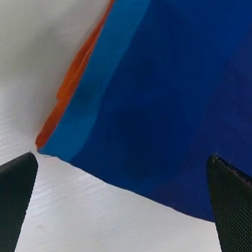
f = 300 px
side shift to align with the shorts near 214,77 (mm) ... right by 67
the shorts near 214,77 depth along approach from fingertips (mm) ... 86
